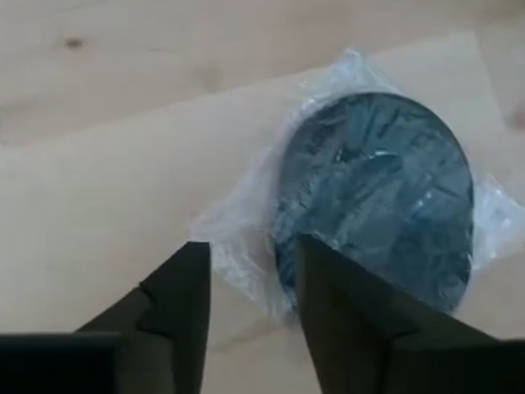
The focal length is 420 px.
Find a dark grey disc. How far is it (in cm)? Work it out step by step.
Location: (376, 183)
Endpoints: (278, 199), (473, 204)
Span in pixels = sqrt((473 - 278)^2 + (204 - 199)^2) = 195 px
Physical span: about 7.8 cm
Depth = focal length * physical span / span in pixels = 420 * 7.8 / 195 = 16.8 cm
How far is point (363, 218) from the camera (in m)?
0.155
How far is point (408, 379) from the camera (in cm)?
5.5
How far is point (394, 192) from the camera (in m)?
0.157
